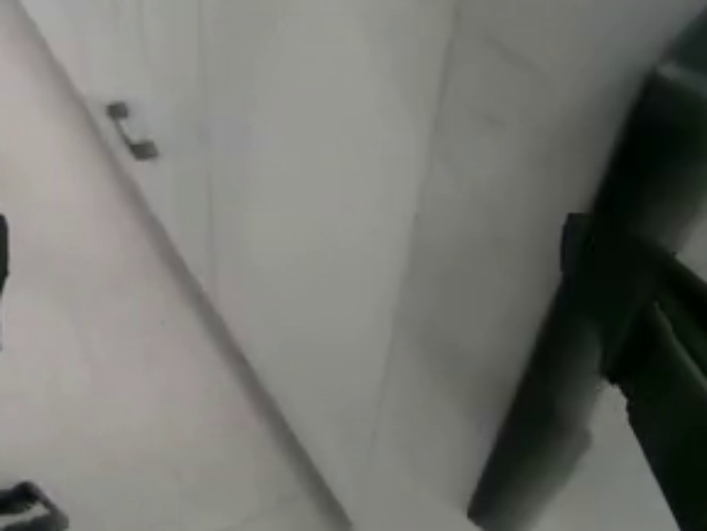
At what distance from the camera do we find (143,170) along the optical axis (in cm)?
91.7

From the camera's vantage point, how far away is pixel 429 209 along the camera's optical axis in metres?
0.387

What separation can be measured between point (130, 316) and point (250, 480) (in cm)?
27.7

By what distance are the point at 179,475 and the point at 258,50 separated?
1.610 ft

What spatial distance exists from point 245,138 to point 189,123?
0.458ft

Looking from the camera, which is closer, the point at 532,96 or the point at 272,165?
the point at 532,96

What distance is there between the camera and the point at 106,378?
90.5 cm

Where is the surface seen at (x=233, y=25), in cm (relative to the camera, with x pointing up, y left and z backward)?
(16.2, 8.2, -53.3)

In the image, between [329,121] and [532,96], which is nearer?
[532,96]

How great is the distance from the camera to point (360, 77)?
0.407 m

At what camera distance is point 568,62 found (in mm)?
283

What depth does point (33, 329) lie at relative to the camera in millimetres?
950

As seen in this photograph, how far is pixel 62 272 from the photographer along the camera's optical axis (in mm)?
1019

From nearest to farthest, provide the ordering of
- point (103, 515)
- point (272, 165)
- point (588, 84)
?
1. point (588, 84)
2. point (272, 165)
3. point (103, 515)

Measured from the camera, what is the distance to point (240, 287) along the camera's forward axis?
0.701m

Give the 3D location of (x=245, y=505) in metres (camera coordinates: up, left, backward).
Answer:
(-0.243, 0.111, -0.803)

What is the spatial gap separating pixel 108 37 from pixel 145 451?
1.513 feet

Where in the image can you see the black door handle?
(671, 214)
